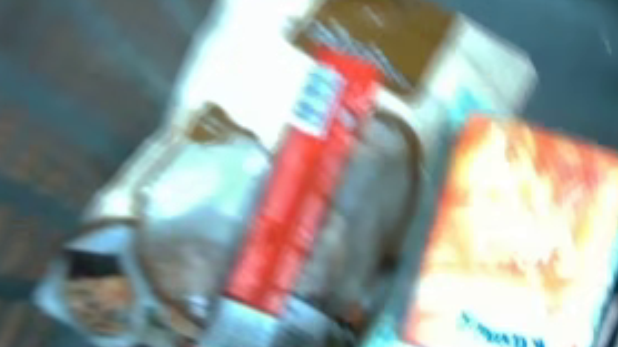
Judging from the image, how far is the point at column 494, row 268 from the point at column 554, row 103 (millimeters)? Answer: 168 mm
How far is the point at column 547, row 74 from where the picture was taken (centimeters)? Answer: 36.3 cm
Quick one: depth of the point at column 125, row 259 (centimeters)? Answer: 33.4 cm
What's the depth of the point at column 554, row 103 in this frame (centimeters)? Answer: 35.9 cm
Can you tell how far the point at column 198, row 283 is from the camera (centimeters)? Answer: 32.3 cm
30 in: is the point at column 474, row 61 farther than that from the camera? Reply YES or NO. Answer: NO
